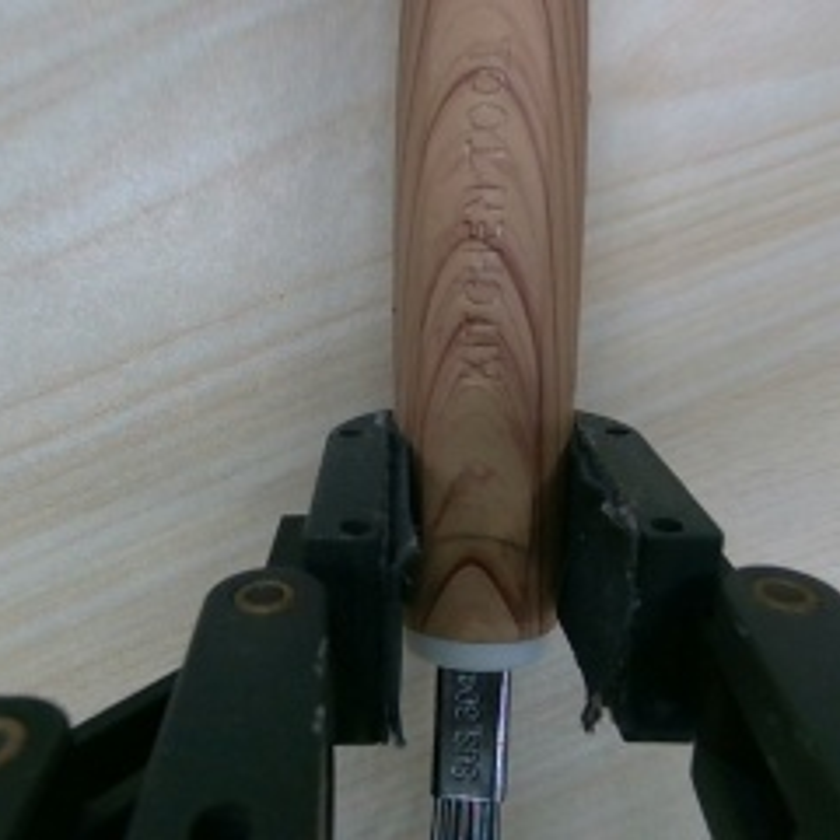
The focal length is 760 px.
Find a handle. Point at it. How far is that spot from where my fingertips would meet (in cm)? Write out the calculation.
Where the fingertips would meet: pixel (481, 470), depth ≈ 11.4 cm
Handle: pixel (491, 96), depth ≈ 8.6 cm
Forward = object depth − fingertip depth = 8.6 − 11.4 = -2.8 cm
Right of the fingertips ≈ -0.1 cm
Down from the fingertips ≈ -4.4 cm
Distance = √(forward² + right² + down²) = √((-2.8)² + (-0.1)² + (-4.4)²) = 5.2 cm
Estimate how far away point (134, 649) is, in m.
0.125
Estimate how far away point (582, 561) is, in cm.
8.9
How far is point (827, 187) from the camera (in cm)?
13.0
